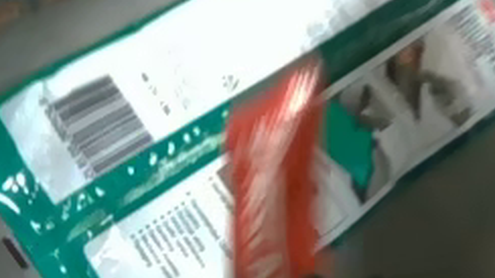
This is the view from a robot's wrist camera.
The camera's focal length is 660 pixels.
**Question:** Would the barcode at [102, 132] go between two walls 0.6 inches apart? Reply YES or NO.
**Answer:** NO

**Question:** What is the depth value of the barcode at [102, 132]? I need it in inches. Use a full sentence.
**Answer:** The camera depth at the barcode at [102, 132] is 11.1 inches.

